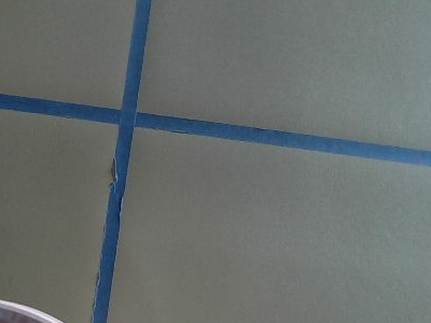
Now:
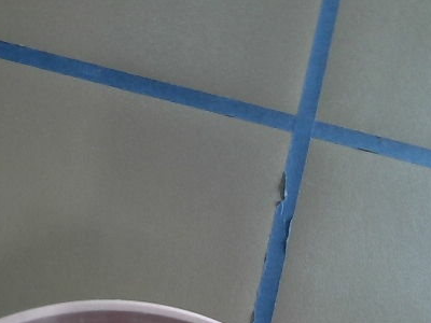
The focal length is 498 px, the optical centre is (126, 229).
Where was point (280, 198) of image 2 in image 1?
[112, 180]
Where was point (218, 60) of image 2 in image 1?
[52, 70]
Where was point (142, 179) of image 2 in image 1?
[2, 178]
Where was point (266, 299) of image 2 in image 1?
[108, 261]
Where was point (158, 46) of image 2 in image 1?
[2, 64]
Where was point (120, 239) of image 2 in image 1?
out of view
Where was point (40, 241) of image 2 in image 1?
out of view
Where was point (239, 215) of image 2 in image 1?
[82, 198]
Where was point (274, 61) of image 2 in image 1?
[98, 65]
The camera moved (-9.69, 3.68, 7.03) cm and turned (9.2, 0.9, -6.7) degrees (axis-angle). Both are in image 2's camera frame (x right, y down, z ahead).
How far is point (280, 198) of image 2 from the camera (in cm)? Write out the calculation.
Same point in image 1: (112, 180)
Lens distortion: small
Corrected for the turn = (112, 180) rotated by (-9.2, -0.9, 6.7) degrees = (105, 258)
Disparity in x = 105 − 280 = -175 px
Pixels from centre = 105 − 126 = -21 px
Depth = (focal length × move right − pixels from centre × move ahead) / disparity = (498 × (-9.69) − (-21) × 7.03) / (-175) = (-4825.62 − (-147.63)) / (-175) = -4677.99 / (-175) = 26.7 cm
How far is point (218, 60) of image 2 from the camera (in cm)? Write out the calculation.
Same point in image 1: (52, 70)
Lens distortion: small
Corrected for the turn = (52, 70) rotated by (-9.2, -0.9, 6.7) degrees = (61, 146)
Disparity in x = 61 − 218 = -157 px
Pixels from centre = 61 − 126 = -65 px
Depth = (focal length × move right − pixels from centre × move ahead) / disparity = (498 × (-9.69) − (-65) × 7.03) / (-157) = (-4825.62 − (-456.95)) / (-157) = -4368.67 / (-157) = 27.8 cm
